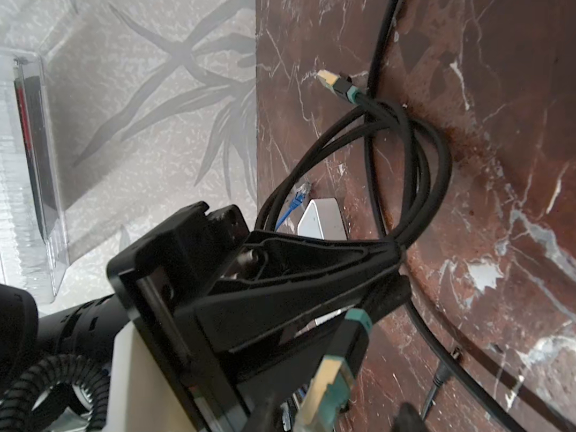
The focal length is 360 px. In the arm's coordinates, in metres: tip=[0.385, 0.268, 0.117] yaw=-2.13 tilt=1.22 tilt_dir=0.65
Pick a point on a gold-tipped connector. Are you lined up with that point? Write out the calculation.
Gold-tipped connector: at (327, 388)
Spot straight below the gripper: (325, 418)
Gap right in the image ≈ -0.018 m
Gap up in the image ≈ -0.004 m
Image right, in the arm's axes = (cos(yaw), sin(yaw)) = (cos(-2.13), sin(-2.13)) = (-0.531, -0.848)
Image up, in the arm's axes = (-sin(yaw), cos(yaw)) = (0.848, -0.531)
Move = gap right × image right + gap up × image up = -0.018 × (-0.531, -0.848) + (-0.004) × (0.848, -0.531) = (0.006, 0.017) m
Goal = tip + move = (0.385, 0.268) + (0.006, 0.017) = (0.391, 0.285) m
Distance to move = √(0.006² + 0.017²) = 0.018 m
Lined up (within 0.02 m)? 0.018 < 0.02, so yes
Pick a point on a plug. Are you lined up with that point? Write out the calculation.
Plug: at (442, 372)
Spot straight below the gripper: (325, 418)
Gap right in the image ≈ -0.074 m, ignoring height (the point only appears right of the landing spot because of the viewpoint)
Gap up in the image ≈ -0.050 m, ignoring height (the point only appears above the landing spot because of the viewpoint)
Image right, in the arm's axes = (cos(yaw), sin(yaw)) = (cos(-2.13), sin(-2.13)) = (-0.531, -0.848)
Image up, in the arm's axes = (-sin(yaw), cos(yaw)) = (0.848, -0.531)
Move = gap right × image right + gap up × image up = -0.074 × (-0.531, -0.848) + (-0.050) × (0.848, -0.531) = (-0.003, 0.089) m
Goal = tip + move = (0.385, 0.268) + (-0.003, 0.089) = (0.382, 0.357) m
Distance to move = √((-0.003)² + 0.089²) = 0.089 m
Lined up (within 0.02 m)? 0.089 ≥ 0.02, so no
